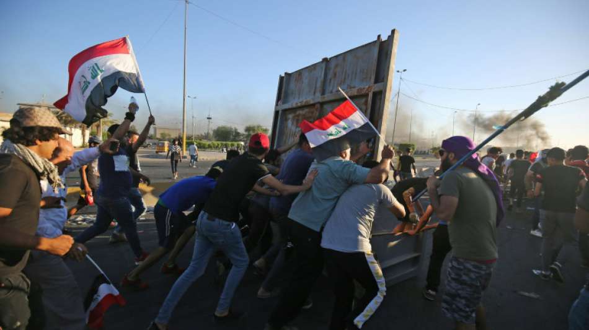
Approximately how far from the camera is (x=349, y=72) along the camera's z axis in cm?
383

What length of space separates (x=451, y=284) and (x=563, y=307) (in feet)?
7.70

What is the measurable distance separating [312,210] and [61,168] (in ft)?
7.91

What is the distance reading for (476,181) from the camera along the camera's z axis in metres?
2.24

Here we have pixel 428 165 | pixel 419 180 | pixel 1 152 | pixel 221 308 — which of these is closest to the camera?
pixel 1 152

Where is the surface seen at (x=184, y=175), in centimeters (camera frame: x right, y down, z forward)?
(-543, 52, 1412)

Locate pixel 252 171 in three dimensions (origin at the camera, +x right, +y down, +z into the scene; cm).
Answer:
(-39, 6, 270)

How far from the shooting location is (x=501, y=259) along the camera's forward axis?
4918mm

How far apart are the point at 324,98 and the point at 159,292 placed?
3.33m

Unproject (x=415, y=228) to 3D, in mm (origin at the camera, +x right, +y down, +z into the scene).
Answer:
(1447, 759, 3436)

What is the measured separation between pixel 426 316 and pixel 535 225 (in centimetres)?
529

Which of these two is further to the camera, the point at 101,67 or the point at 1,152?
the point at 101,67

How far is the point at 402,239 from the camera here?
3543mm

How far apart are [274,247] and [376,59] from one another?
2.71 m

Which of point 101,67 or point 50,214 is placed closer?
point 50,214

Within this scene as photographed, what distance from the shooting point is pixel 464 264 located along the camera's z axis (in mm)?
2252

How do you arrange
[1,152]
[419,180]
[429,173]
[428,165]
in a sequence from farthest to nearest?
[428,165]
[429,173]
[419,180]
[1,152]

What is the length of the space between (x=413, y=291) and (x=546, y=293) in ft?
5.85

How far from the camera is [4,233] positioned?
1.48m

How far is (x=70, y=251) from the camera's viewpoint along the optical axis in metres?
1.80

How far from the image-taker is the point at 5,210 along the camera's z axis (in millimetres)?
1480

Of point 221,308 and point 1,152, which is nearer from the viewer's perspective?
point 1,152

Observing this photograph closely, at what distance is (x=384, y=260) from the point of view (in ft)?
11.0
